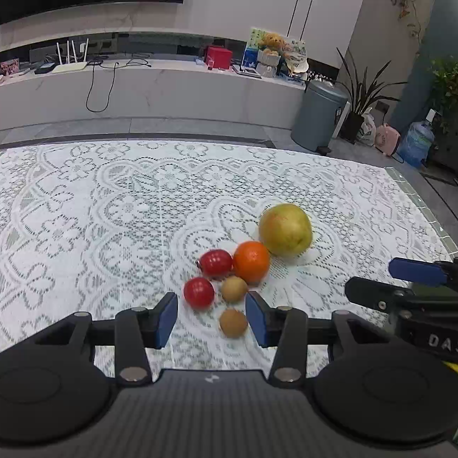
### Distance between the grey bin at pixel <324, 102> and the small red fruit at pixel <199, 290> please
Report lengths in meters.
1.42

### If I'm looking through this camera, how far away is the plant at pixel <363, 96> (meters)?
1.49

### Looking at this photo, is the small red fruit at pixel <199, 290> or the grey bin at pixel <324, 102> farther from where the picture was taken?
grey bin

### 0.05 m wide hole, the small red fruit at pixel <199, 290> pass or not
yes

